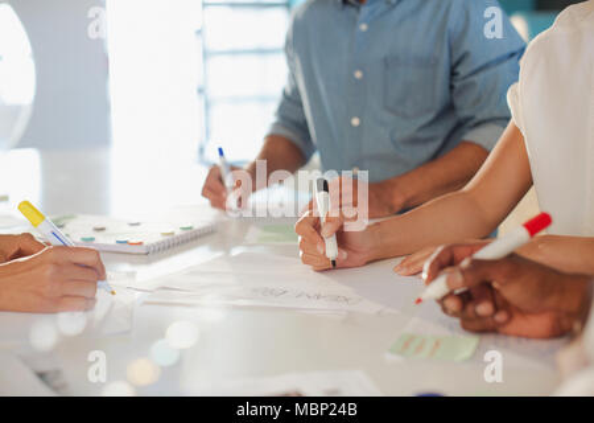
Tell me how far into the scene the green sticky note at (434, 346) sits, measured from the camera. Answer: 93 centimetres
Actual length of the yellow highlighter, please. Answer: 14 centimetres
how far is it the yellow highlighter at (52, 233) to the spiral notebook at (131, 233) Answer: 27 centimetres
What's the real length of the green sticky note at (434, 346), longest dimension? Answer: 8 centimetres
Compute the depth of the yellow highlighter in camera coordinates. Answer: 108 centimetres
